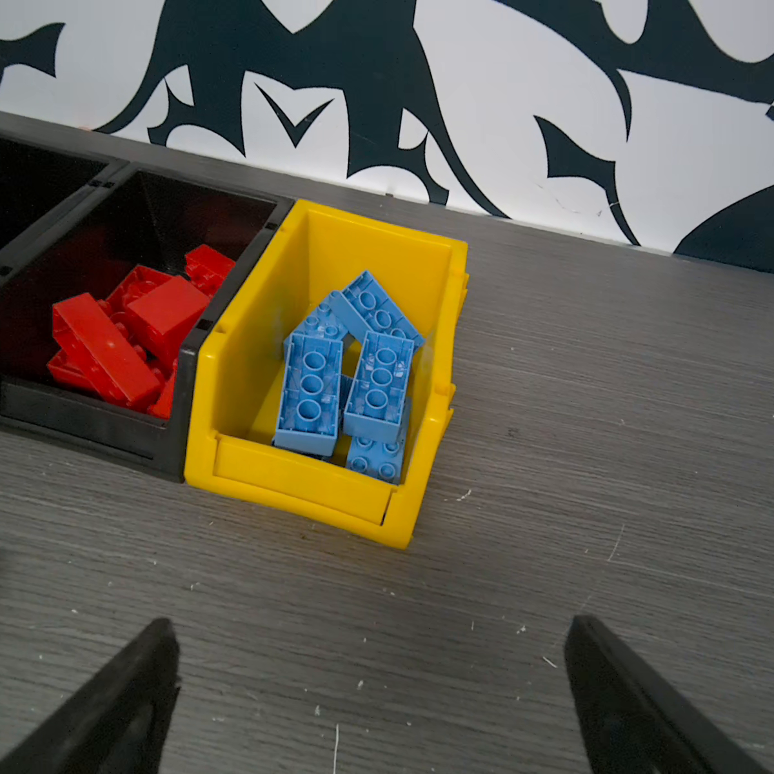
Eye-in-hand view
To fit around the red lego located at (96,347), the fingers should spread 0.033 meters.
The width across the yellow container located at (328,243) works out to 0.123 meters.
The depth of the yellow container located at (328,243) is 0.300 meters.
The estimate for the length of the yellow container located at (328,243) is 0.181 meters.
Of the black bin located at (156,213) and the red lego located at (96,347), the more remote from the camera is the black bin.
